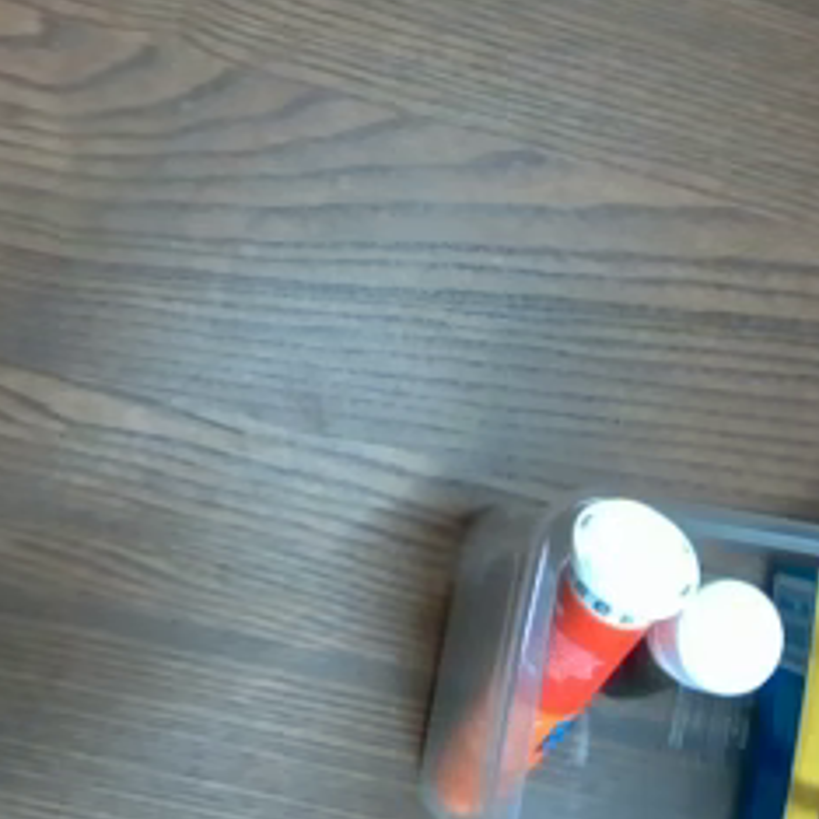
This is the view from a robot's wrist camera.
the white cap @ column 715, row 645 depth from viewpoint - 11.6 inches
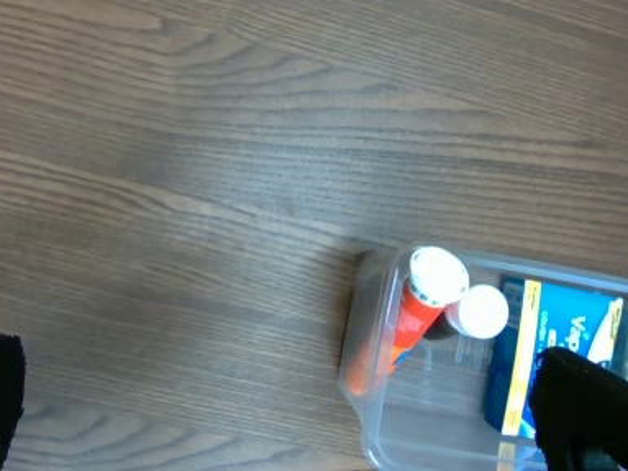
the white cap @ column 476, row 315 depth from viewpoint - 11.6 inches
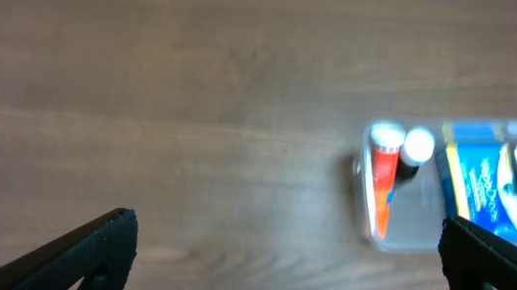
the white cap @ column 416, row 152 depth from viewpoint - 12.8 inches
